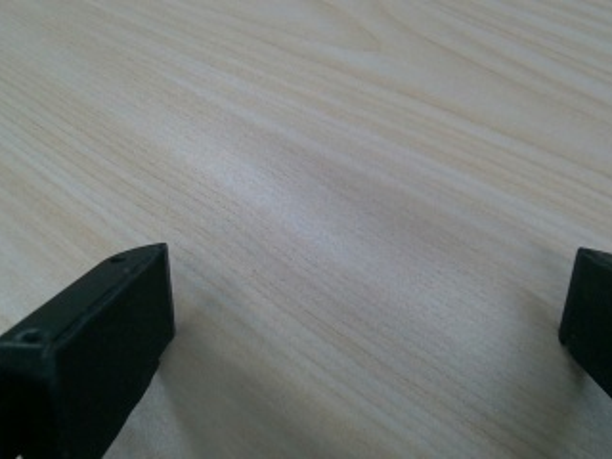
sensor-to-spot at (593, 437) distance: 3.5 inches
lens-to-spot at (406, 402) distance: 3.6 inches
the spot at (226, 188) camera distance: 4.7 inches
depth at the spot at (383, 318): 4.0 inches
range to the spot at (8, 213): 4.7 inches
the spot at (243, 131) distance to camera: 5.1 inches
